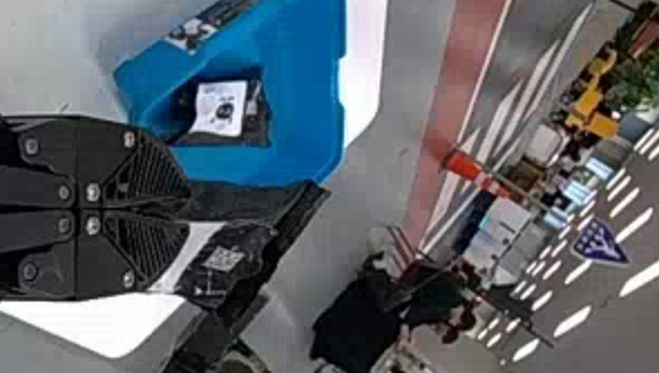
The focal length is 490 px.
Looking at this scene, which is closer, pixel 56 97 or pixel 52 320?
pixel 56 97

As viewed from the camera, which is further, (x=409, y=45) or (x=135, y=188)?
(x=409, y=45)

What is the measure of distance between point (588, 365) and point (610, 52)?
658.5 cm

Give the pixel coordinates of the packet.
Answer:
(240, 262)

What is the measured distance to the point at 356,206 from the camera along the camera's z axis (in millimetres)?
3742

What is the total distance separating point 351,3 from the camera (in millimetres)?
620

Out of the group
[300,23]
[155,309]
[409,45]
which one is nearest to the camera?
[300,23]

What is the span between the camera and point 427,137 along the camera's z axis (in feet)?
13.42

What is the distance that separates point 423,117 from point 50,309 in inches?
134.07

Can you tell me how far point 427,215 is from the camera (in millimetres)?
5967

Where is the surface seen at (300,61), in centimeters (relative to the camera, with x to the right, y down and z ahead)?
(-3.3, -14.2, 55.8)

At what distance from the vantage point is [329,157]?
0.69m

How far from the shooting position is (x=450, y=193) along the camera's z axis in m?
5.97

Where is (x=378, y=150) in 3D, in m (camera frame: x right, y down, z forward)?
(0.346, -0.248, 3.401)

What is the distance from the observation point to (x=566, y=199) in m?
8.78

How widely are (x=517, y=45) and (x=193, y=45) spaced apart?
4.72 meters

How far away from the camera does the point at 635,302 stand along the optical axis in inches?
199.40
